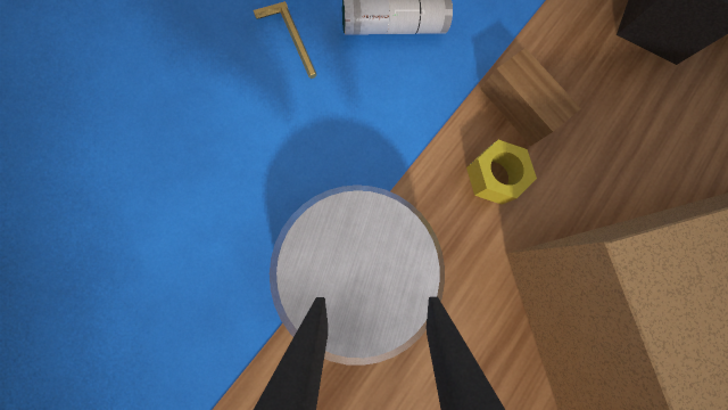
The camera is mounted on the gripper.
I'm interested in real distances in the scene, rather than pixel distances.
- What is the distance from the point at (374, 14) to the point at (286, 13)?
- 59 mm
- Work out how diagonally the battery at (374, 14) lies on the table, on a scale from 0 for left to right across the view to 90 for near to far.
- 5°
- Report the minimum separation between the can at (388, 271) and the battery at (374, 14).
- 108 mm
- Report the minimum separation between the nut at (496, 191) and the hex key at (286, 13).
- 113 mm
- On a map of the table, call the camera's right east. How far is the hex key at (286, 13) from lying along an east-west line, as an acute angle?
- 67°
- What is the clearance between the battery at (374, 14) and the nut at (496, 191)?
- 84 mm
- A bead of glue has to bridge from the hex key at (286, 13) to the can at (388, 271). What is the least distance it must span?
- 82 mm
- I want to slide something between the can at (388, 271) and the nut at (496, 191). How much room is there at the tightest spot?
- 45 mm
